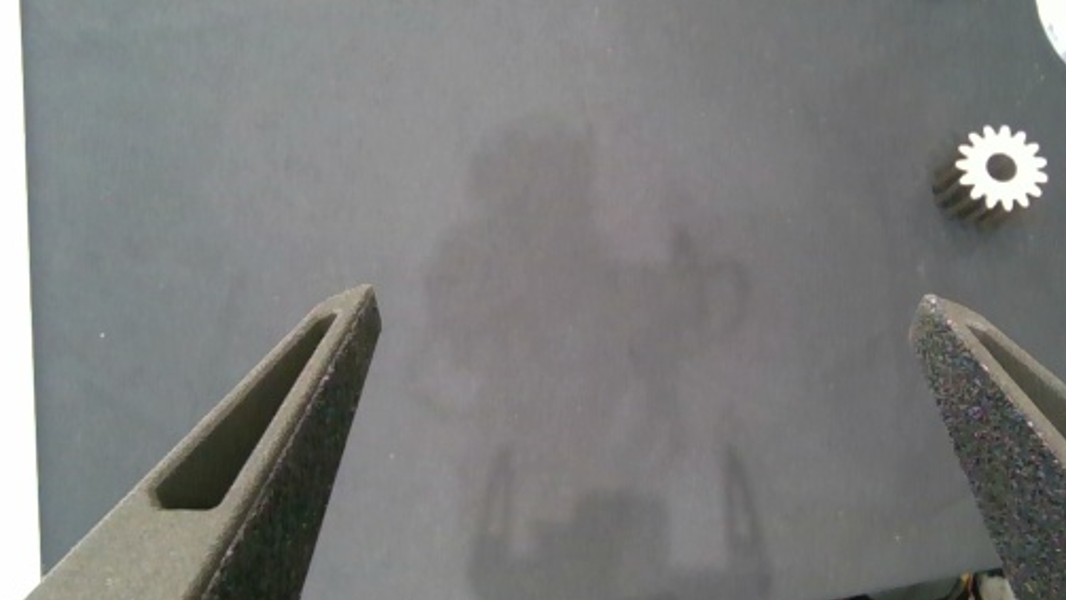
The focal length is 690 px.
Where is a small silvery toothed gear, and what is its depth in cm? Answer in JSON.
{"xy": [986, 185], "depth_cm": 31.8}
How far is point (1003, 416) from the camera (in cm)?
9.7
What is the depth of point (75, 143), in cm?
35.6
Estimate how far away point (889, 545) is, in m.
0.315
